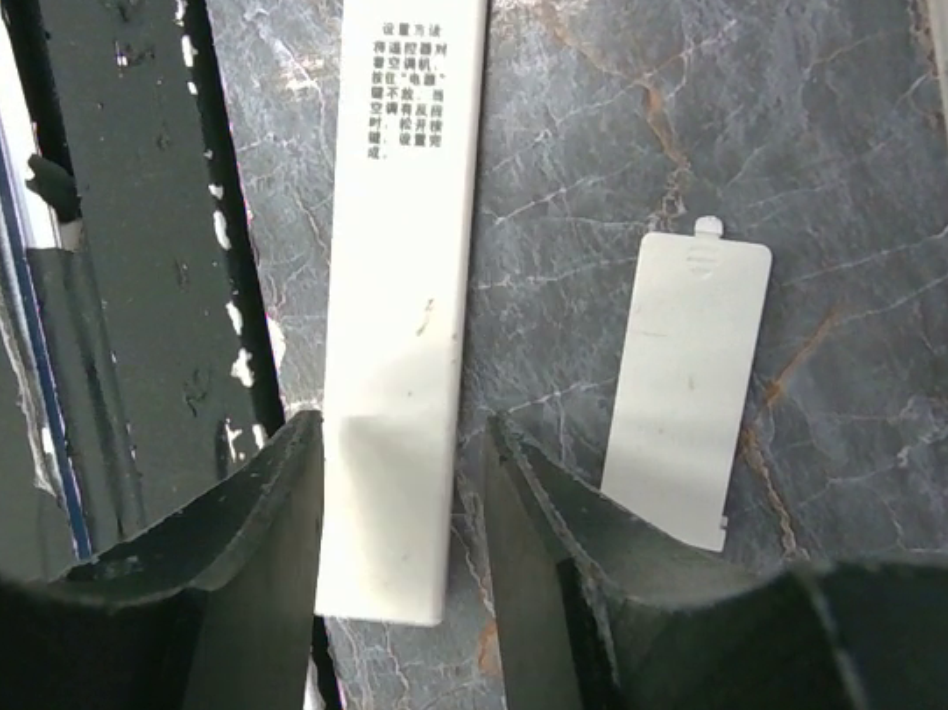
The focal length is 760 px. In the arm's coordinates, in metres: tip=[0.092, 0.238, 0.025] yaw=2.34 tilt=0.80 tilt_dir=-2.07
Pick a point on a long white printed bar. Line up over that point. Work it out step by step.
Long white printed bar: at (405, 179)
Going straight down, the gripper lands at: (423, 408)
Gap right in the image ≈ -0.004 m
Gap up in the image ≈ 0.048 m
Image right, in the arm's axes = (cos(yaw), sin(yaw)) = (cos(2.34), sin(2.34)) = (-0.696, 0.718)
Image up, in the arm's axes = (-sin(yaw), cos(yaw)) = (-0.718, -0.696)
Move = gap right × image right + gap up × image up = -0.004 × (-0.696, 0.718) + 0.048 × (-0.718, -0.696) = (-0.032, -0.036) m
Target = tip + move = (0.092, 0.238) + (-0.032, -0.036) = (0.060, 0.202) m
Distance to move = √((-0.032)² + (-0.036)²) = 0.048 m
Already lined up (within 0.02 m)? 0.048 ≥ 0.02, so no
